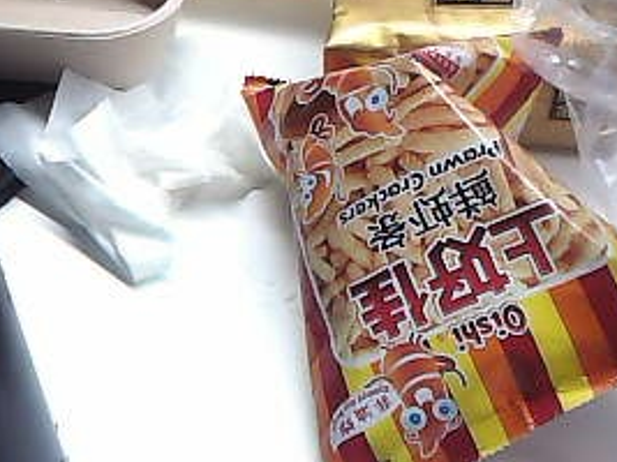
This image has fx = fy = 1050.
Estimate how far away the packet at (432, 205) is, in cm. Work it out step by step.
True size ≈ 14.3 cm
Endpoints: (368, 67), (534, 425)
Apparent size = sqrt((534 - 368)^2 + (425 - 67)^2) = 395 px
Depth = focal length * true size / apparent size = 1050 * 14.3 / 395 = 38.0 cm
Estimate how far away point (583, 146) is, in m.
0.371
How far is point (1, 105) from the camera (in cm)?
51.2
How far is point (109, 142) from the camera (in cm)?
45.9
